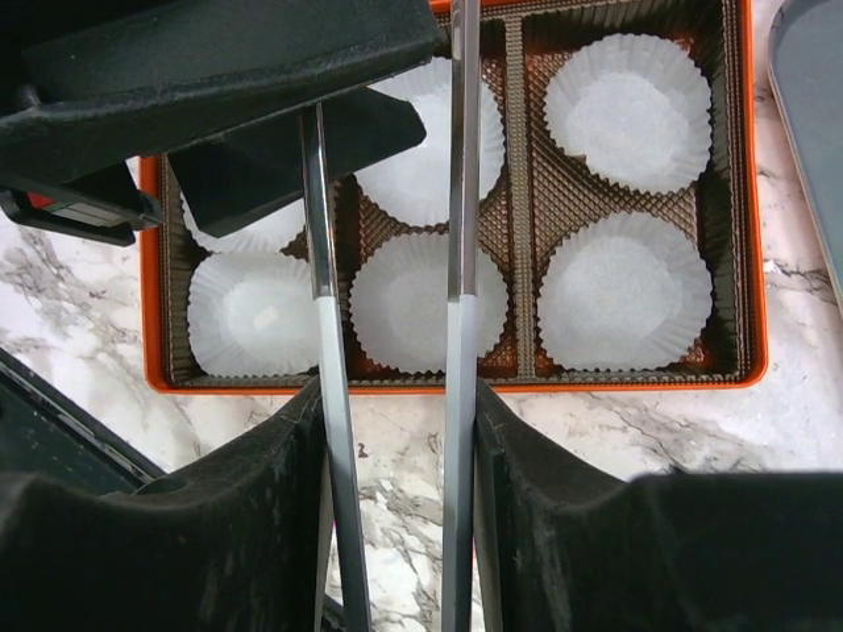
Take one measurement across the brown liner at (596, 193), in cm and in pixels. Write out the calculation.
True size ~ 12.6 cm
Endpoints: (491, 193), (747, 193)
Size in the image = 747 - 491 = 256 px
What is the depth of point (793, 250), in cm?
28.0
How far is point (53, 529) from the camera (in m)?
0.038
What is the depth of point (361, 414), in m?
0.326
